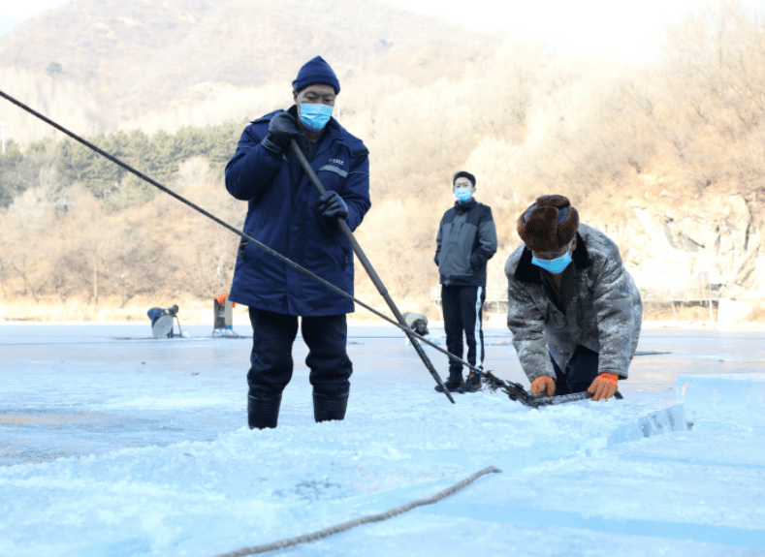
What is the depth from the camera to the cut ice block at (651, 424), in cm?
332.3
